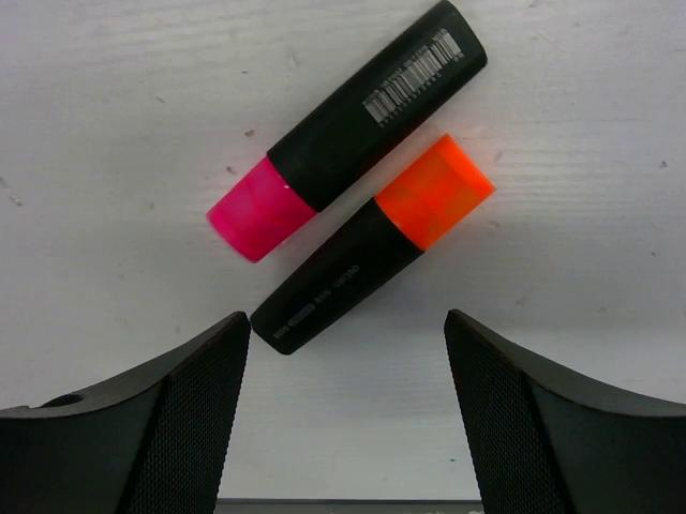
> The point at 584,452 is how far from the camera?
Around 2.5 in.
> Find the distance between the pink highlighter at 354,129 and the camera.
It's roughly 5.2 in from the lens.
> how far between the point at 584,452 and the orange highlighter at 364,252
~3.7 in
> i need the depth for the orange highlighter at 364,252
That's 5.8 in.
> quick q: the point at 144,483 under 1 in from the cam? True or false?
false
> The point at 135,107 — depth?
Depth: 5.8 in.
